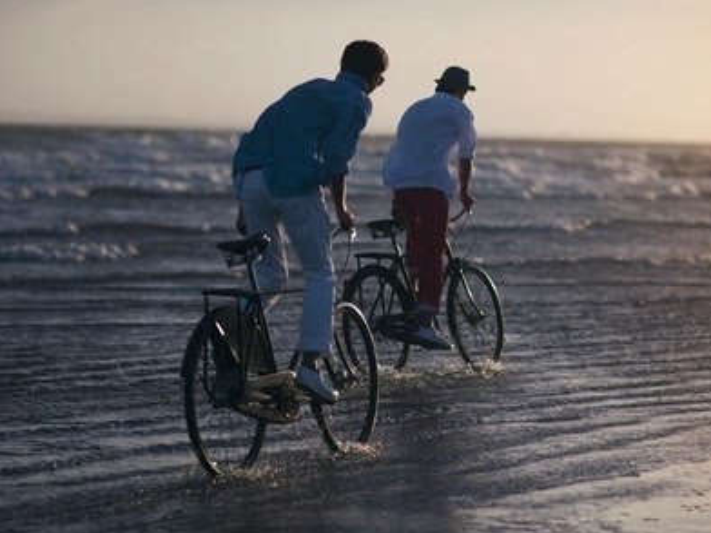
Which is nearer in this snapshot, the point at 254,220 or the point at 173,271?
the point at 254,220

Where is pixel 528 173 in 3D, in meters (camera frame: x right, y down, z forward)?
(5.54, -2.99, 48.05)

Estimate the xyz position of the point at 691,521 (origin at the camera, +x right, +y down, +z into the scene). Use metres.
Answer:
(1.52, 1.15, 6.76)

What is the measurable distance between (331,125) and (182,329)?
20.9 ft

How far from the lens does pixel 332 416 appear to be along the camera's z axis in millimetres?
9263

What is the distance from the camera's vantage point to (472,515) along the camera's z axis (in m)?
6.86

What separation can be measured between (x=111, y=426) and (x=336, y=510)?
8.03ft

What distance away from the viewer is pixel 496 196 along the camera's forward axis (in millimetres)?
37318

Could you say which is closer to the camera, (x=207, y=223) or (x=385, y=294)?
(x=385, y=294)

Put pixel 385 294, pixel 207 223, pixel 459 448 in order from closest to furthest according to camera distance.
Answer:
pixel 459 448, pixel 385 294, pixel 207 223

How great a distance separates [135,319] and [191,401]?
7.15 meters

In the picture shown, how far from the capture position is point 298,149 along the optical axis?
768cm

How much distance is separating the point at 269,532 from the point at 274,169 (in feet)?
6.79

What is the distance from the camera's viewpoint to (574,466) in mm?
7893

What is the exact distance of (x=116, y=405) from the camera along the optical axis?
9731 millimetres

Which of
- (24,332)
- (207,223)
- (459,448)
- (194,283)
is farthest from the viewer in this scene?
(207,223)

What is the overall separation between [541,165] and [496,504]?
1880 inches

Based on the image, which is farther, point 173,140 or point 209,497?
point 173,140

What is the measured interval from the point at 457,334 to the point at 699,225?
67.0ft

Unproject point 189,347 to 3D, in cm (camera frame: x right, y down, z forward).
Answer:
(-81, 40, 738)

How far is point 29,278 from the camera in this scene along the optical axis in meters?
18.0

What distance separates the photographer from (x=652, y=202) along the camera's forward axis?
3905cm

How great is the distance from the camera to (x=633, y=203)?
1475 inches
